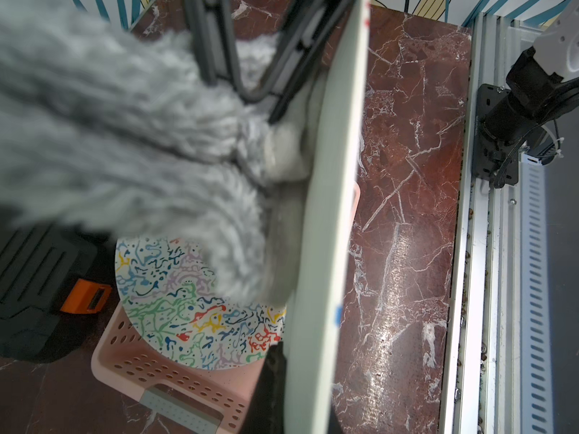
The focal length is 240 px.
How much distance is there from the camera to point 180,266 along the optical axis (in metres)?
0.291

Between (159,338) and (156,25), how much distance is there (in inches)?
23.48

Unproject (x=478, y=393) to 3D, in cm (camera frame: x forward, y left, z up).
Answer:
(31.8, -24.6, -21.5)

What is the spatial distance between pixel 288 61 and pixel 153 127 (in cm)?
4.0

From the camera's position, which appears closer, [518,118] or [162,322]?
[162,322]

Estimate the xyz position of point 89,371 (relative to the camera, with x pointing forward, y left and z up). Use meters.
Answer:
(0.314, 0.259, -0.188)

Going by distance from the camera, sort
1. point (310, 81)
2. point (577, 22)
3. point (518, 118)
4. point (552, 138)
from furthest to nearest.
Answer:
point (552, 138), point (518, 118), point (577, 22), point (310, 81)

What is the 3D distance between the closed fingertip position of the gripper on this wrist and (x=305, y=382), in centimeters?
3.8

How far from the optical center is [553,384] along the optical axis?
320 millimetres

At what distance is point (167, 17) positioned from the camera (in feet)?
1.757

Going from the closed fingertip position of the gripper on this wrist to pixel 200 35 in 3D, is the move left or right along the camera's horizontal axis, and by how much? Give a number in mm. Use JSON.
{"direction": "left", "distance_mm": 20}

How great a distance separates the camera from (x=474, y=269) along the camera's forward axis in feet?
1.212

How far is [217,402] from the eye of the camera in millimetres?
271

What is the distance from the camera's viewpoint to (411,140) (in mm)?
445

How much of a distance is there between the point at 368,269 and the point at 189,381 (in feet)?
0.898

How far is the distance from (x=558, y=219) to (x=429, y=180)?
0.208m

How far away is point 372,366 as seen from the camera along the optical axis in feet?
1.064

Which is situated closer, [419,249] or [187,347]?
[187,347]

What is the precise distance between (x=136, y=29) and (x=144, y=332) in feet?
1.924

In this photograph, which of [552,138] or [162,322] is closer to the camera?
[162,322]

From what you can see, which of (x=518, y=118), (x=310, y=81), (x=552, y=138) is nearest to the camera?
(x=310, y=81)

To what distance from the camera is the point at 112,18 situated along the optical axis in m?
0.513

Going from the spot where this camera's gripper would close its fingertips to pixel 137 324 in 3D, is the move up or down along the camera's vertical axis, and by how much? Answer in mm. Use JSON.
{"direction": "down", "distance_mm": 57}

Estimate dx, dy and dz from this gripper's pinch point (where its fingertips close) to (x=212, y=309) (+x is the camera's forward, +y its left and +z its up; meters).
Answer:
(0.203, 0.094, -0.056)

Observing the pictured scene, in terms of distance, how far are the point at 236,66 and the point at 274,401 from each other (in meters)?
0.083

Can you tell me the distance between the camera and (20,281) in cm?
27.4

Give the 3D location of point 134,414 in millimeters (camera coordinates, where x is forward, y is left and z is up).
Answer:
(300, 192, -229)
